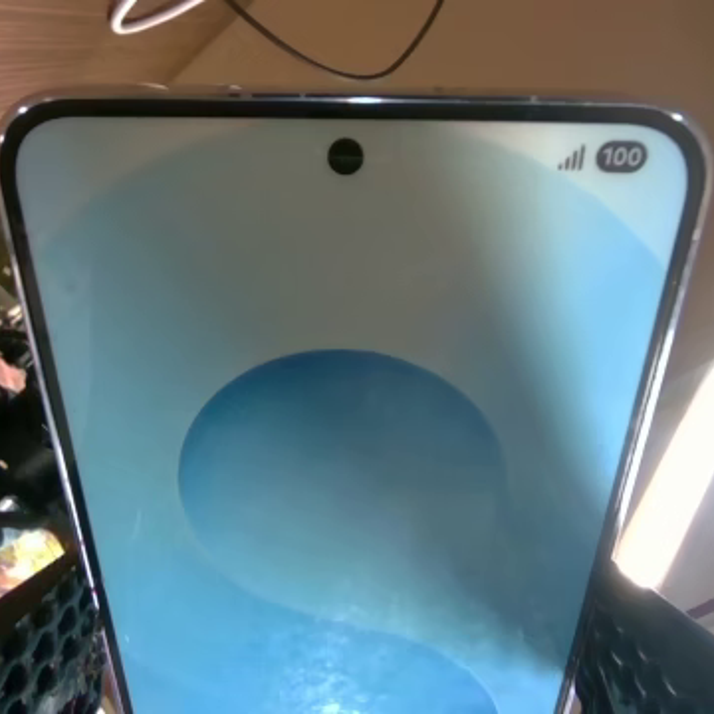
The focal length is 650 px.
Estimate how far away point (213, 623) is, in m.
0.091
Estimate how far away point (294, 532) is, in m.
0.084
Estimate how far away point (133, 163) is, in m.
0.065
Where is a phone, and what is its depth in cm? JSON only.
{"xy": [350, 280], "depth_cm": 6.9}
